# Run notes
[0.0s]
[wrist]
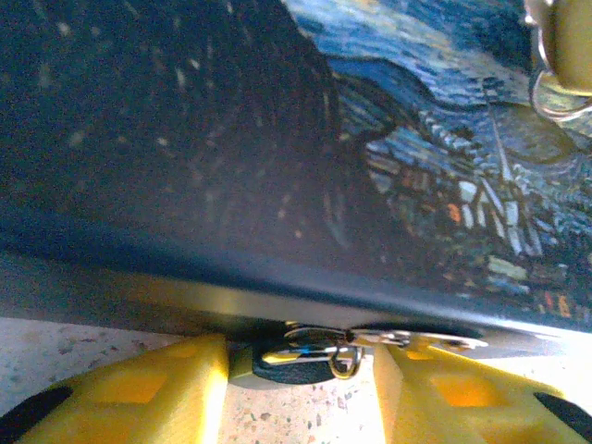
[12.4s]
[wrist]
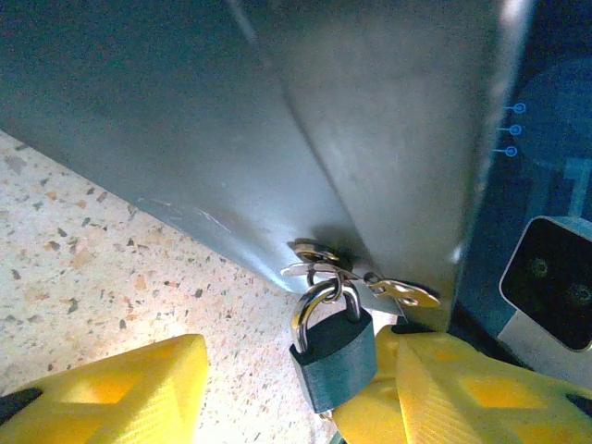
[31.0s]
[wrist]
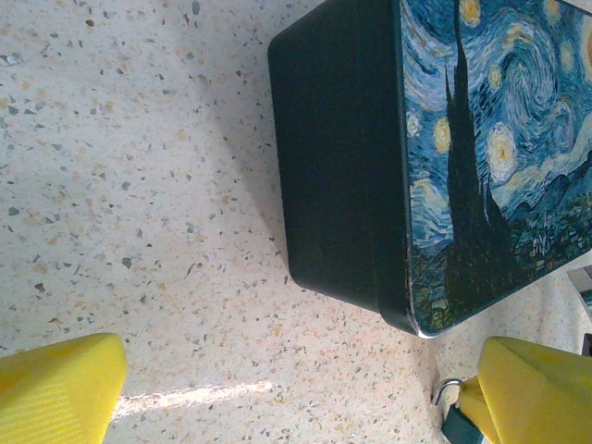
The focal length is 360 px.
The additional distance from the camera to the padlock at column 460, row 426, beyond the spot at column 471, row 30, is 125 mm.
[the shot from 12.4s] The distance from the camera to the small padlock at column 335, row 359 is 94 mm.
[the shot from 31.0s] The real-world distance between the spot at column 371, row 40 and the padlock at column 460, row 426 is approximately 261 mm.
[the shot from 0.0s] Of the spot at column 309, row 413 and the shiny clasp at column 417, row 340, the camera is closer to the shiny clasp at column 417, row 340.
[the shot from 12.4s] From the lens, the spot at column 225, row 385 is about 153 mm away.
